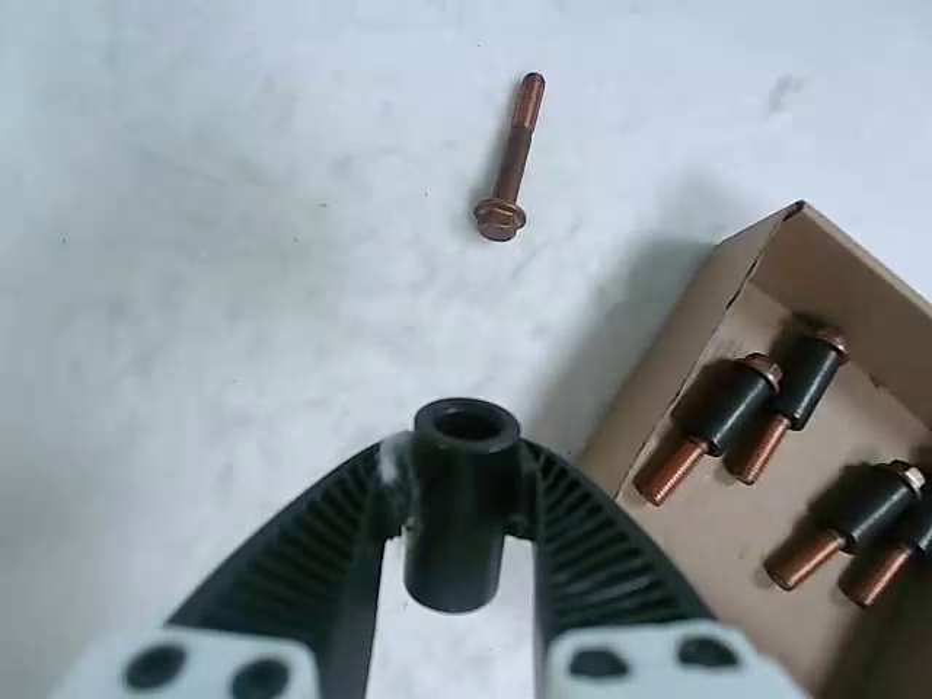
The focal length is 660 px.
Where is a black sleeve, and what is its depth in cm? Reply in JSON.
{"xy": [462, 503], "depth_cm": 11.6}
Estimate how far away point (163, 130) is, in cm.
24.1
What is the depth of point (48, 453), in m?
0.21
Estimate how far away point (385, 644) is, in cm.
23.0
